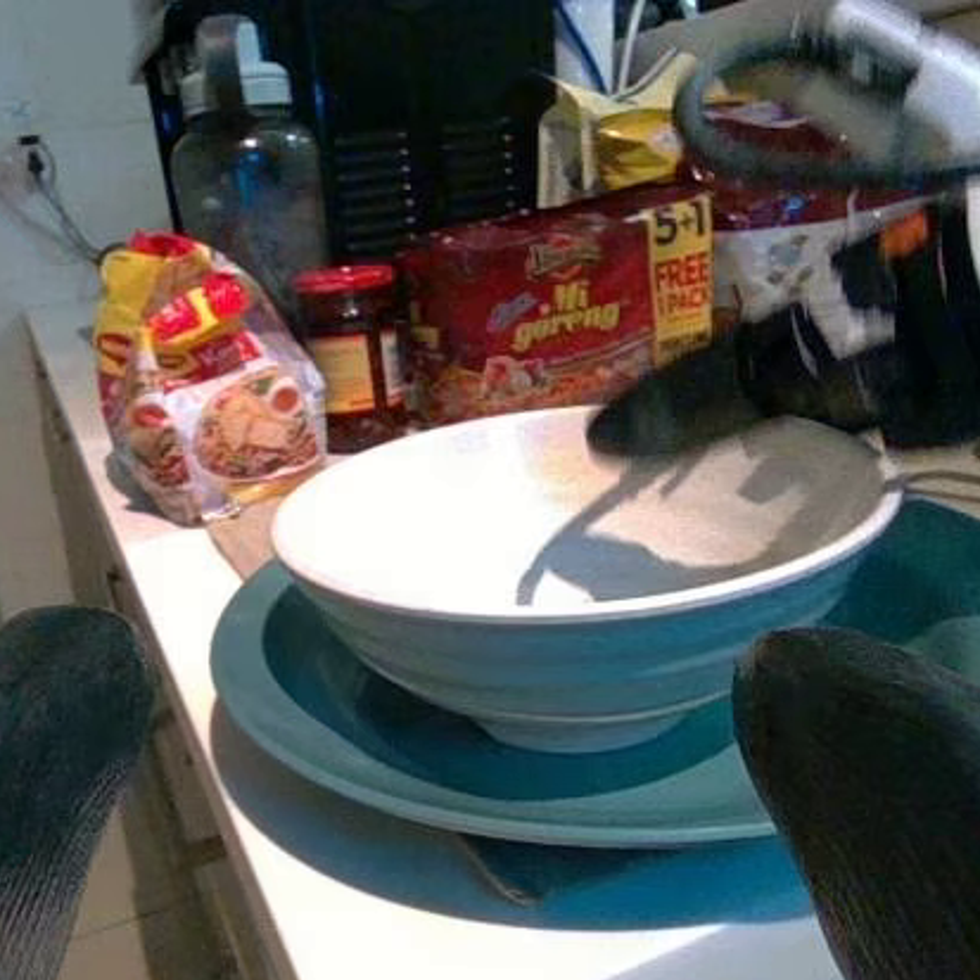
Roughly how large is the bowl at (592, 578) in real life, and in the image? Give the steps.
Actual span ≈ 12.0 cm
Endpoints: (295, 578), (848, 578)
Apparent span = 848 - 295 = 553 px
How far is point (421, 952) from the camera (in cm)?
21.1
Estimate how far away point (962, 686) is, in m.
0.077
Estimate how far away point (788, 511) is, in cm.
26.5
